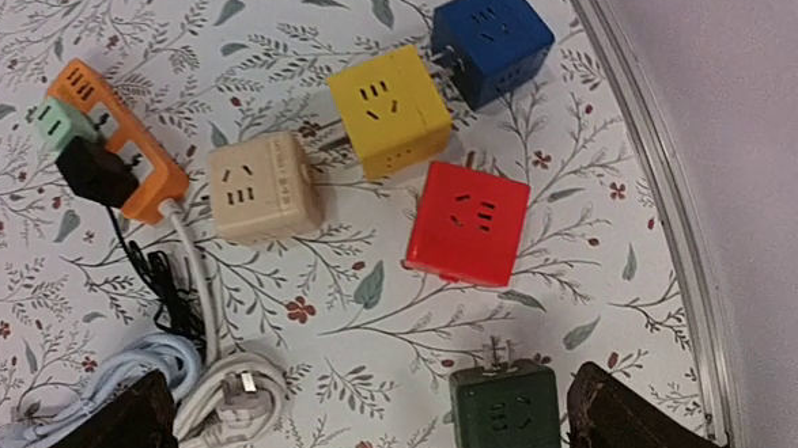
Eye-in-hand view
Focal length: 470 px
**To push the beige cube plug adapter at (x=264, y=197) closer to the red cube at (x=466, y=228), which way in the camera image should the gripper shove it, left or right?**
right

**When handing tools across in bottom-to-top image order, which of the yellow cube at (x=394, y=113) or the beige cube plug adapter passes over first?**
the beige cube plug adapter

**If the beige cube plug adapter and the yellow cube at (x=394, y=113) were swept leftward together in the camera's view, which of the yellow cube at (x=394, y=113) or the beige cube plug adapter would be at the back, liable to be bumped from behind?**
the yellow cube

**Taking leftward in the camera view as positive, is the sideways position of the red cube at (x=466, y=228) minus that of the gripper negative or positive?**
negative

